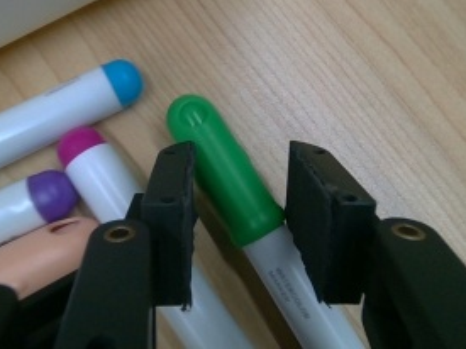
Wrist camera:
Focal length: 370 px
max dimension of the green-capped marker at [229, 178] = 4cm
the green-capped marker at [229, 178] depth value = 9cm
